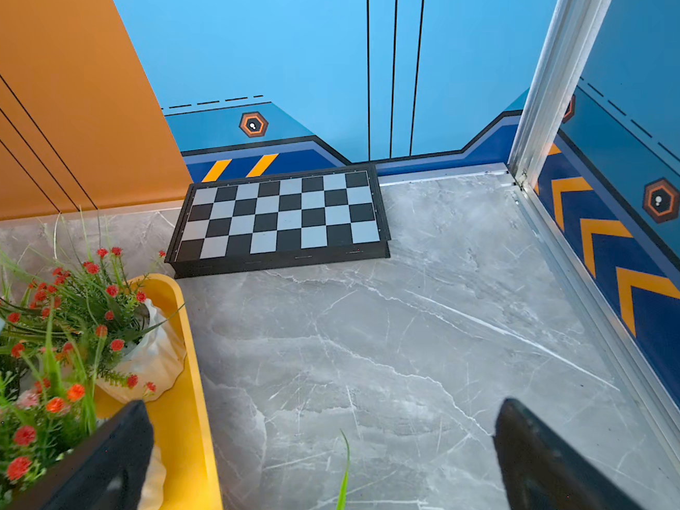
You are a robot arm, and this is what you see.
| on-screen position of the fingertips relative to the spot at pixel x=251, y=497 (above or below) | above |
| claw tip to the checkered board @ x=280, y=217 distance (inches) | 17.1 |
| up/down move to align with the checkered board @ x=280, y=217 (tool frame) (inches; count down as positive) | 5.6 |
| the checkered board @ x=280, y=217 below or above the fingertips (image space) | above |
